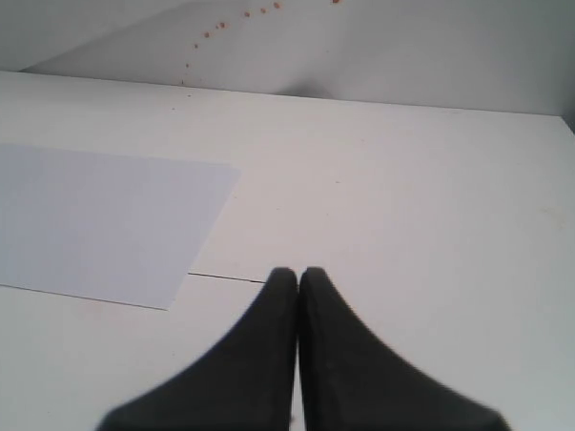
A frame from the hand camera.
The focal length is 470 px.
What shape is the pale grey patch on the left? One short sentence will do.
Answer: It is a flat four-sided patch with straight edges, cut off by the left side of the photo.
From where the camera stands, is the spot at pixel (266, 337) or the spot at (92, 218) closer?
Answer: the spot at pixel (266, 337)
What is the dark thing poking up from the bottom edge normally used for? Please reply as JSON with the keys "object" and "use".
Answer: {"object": "gripper", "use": "grasping and holding things"}
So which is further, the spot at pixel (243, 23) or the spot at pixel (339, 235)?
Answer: the spot at pixel (243, 23)
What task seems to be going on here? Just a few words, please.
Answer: No clear task; gripper over a surface
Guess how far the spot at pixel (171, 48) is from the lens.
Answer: 67.7 cm
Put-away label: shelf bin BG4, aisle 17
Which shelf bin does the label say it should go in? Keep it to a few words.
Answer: Shelf bin BG4
